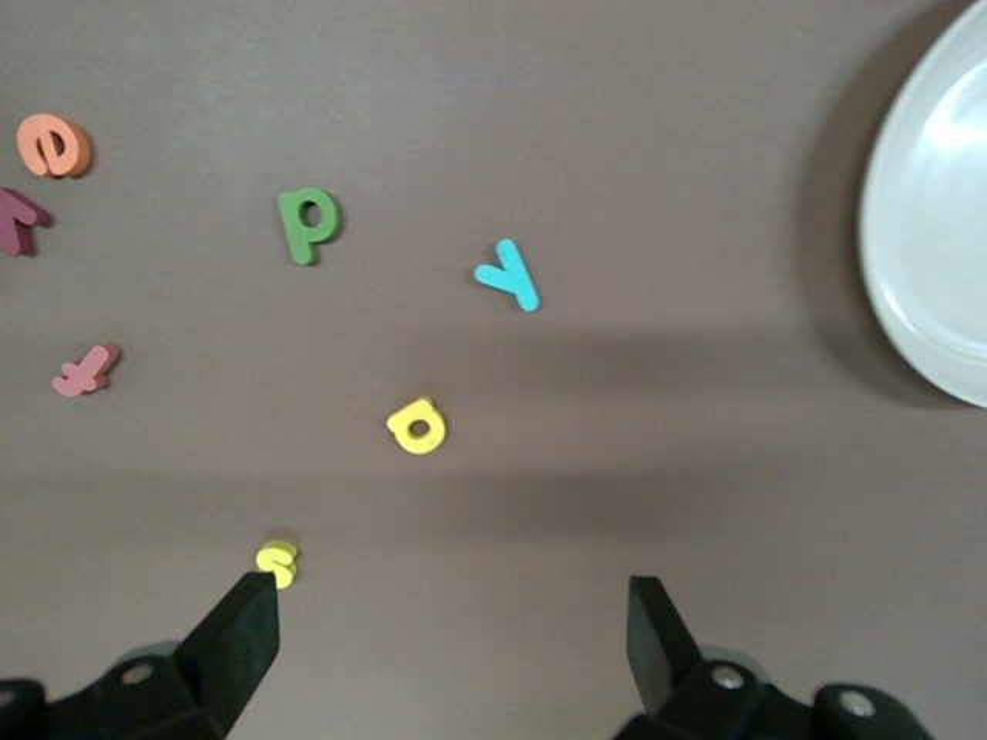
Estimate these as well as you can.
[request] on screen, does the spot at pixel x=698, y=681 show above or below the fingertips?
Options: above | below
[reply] below
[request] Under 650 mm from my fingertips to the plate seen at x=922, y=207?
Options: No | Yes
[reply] Yes
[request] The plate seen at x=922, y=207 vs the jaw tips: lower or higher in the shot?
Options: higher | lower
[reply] higher
